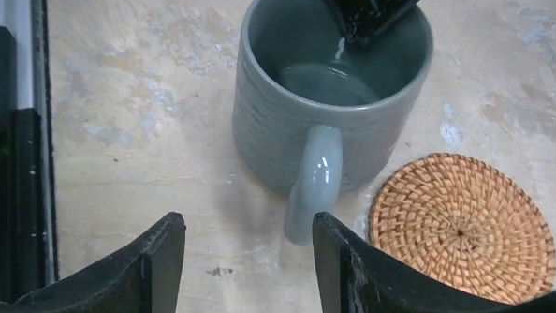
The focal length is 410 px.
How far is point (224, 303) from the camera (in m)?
0.225
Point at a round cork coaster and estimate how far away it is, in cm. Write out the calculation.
Pixel: (459, 223)
Endpoints: (384, 183), (555, 268)
Size in pixels = sqrt((555 - 384)**2 + (268 - 183)**2) = 191 px
Real size ~ 10.7 cm
Depth = focal length * real size / size in pixels = 410 * 10.7 / 191 = 23.0 cm
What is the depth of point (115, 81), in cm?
28.1
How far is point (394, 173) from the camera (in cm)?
25.2
